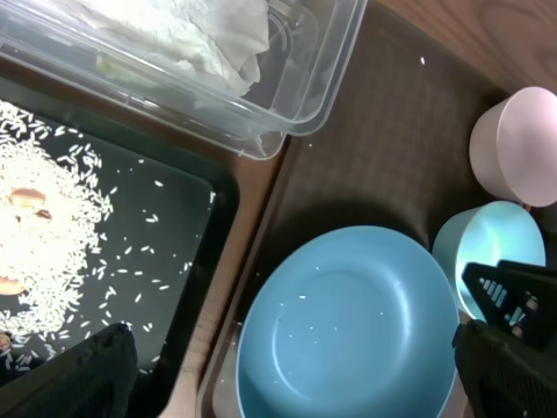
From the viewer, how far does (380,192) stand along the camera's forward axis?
356 mm

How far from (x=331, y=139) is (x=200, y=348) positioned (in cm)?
20.8

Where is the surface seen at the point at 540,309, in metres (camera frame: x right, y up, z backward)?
(0.161, -0.062, -0.223)

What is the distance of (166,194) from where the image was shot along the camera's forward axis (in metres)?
0.29

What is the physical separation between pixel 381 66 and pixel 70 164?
28.0 centimetres

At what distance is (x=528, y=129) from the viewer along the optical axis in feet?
1.30

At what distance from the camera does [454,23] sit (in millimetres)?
392

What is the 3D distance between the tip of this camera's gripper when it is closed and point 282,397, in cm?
24.5

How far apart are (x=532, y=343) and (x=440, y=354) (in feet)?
0.38

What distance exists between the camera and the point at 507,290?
0.818 ft

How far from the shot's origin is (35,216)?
0.26 m

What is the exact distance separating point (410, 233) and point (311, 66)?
18.5 centimetres

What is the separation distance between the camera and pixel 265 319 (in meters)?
0.30

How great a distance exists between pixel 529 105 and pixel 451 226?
156mm

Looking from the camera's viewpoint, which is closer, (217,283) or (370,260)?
(217,283)

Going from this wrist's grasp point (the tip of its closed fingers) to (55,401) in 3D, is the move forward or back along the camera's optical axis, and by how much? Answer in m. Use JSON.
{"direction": "back", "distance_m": 0.029}

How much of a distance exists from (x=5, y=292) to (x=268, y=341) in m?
0.19

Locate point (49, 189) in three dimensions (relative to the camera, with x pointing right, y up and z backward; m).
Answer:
(-0.156, 0.013, -0.262)

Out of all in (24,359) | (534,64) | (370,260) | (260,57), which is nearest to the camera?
(24,359)

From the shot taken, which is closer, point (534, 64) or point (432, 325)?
point (432, 325)

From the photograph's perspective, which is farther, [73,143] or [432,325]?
[432,325]

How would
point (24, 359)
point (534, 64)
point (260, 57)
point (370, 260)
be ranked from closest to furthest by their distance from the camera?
1. point (24, 359)
2. point (260, 57)
3. point (370, 260)
4. point (534, 64)

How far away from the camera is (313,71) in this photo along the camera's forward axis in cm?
30.3

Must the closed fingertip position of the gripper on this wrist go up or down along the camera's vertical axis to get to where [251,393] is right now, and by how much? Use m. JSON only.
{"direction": "down", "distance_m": 0.104}

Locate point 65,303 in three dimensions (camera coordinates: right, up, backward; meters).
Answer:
(-0.147, -0.065, -0.264)

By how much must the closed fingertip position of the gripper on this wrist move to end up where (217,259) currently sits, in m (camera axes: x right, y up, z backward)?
(-0.049, -0.005, -0.197)

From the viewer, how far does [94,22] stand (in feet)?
0.75
